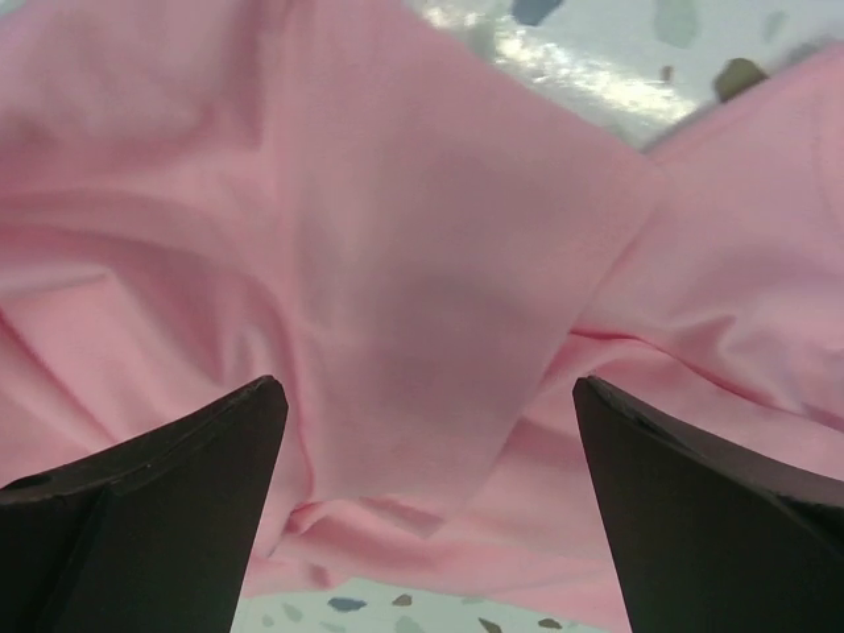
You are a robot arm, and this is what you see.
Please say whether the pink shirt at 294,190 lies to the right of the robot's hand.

nope

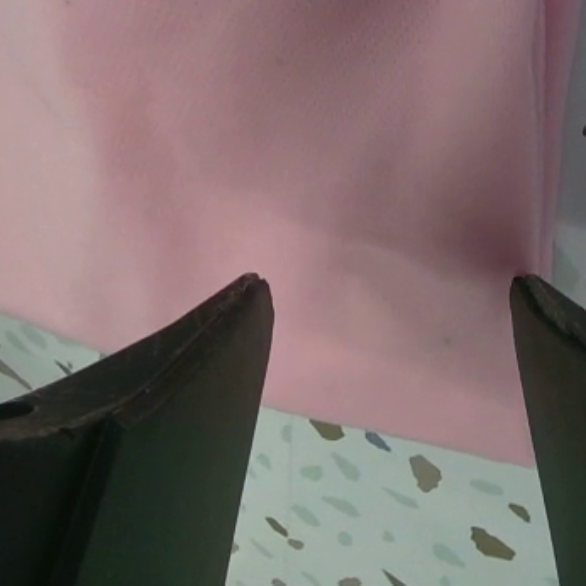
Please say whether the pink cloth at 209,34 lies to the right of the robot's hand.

nope

